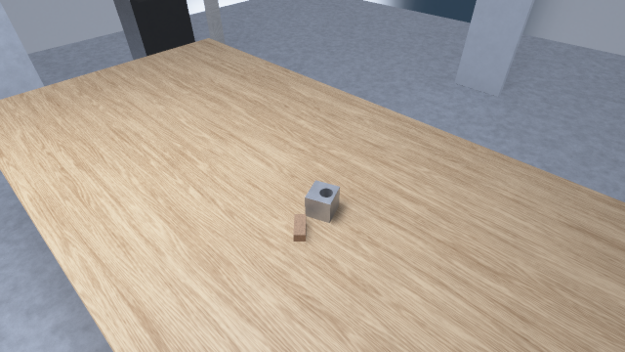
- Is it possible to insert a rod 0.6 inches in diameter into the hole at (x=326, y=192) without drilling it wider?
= yes
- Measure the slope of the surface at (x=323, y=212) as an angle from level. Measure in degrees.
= 90
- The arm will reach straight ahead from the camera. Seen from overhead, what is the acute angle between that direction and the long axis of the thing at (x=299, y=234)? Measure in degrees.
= 1
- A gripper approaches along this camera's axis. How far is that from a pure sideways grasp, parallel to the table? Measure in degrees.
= 40
